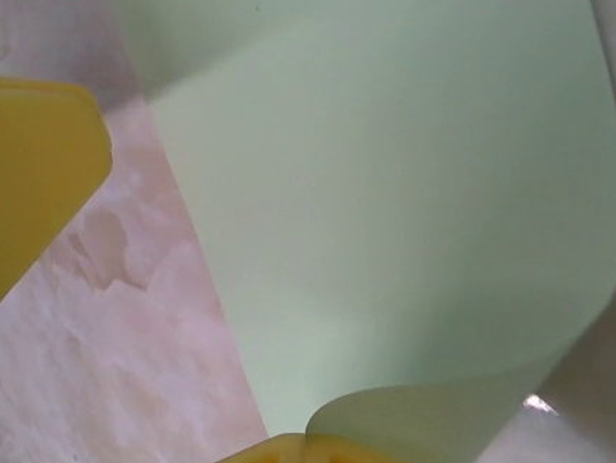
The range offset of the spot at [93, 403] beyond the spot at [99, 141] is 12.0 centimetres.
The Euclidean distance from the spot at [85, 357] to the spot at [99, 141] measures 13.9 centimetres.
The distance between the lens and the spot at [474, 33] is 8.6 centimetres.
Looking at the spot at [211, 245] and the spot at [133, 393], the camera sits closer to the spot at [211, 245].
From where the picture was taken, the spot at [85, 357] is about 21.4 centimetres away.
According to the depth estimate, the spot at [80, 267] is 19.6 centimetres from the camera.
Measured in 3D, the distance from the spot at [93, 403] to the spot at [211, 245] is 11.8 centimetres.
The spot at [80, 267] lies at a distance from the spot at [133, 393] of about 4.8 centimetres.
